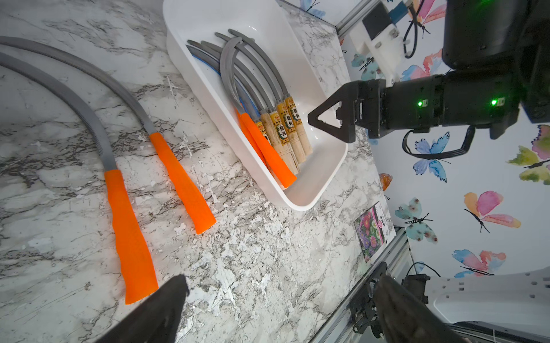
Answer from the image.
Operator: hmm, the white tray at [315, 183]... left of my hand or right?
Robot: Right.
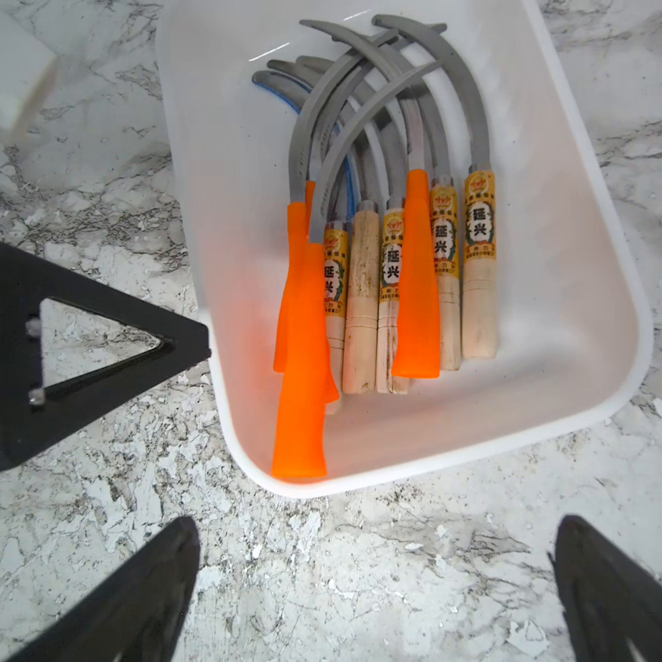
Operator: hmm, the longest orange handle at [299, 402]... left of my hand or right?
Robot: Left.
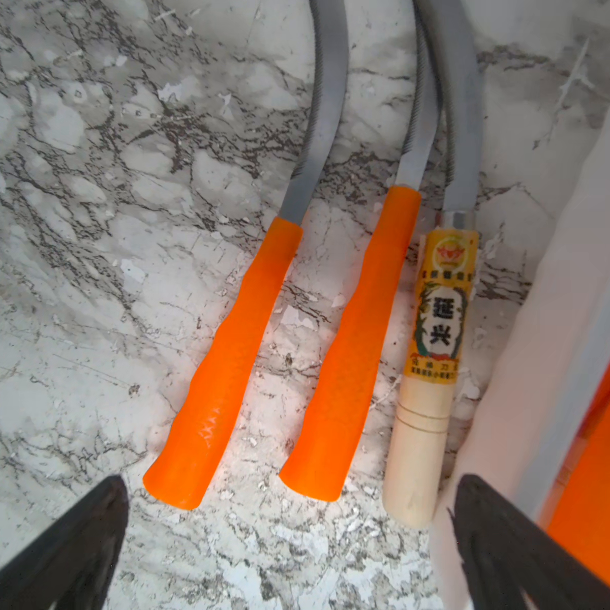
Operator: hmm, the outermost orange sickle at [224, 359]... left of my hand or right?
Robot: Left.
